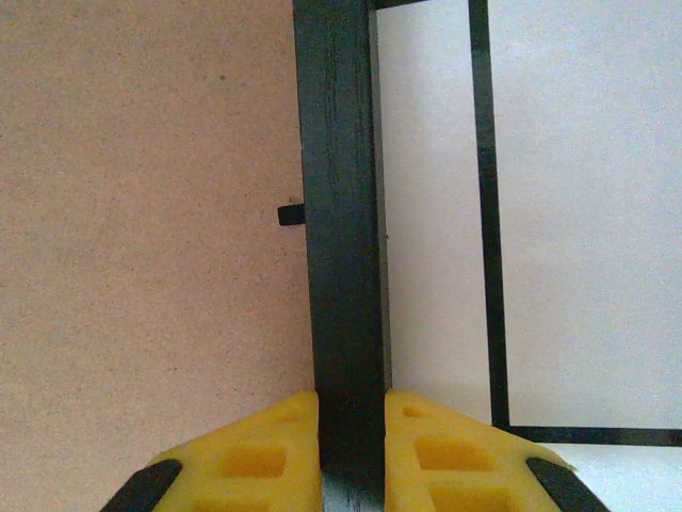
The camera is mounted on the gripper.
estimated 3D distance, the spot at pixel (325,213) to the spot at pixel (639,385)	77 millimeters
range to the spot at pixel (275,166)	101 millimeters
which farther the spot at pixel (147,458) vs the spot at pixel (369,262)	The spot at pixel (147,458)
